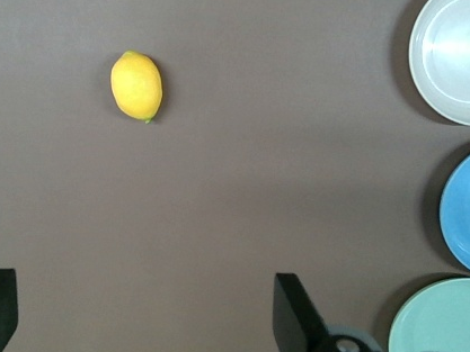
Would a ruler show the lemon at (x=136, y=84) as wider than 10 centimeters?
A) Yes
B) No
B

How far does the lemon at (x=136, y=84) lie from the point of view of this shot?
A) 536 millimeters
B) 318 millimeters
A

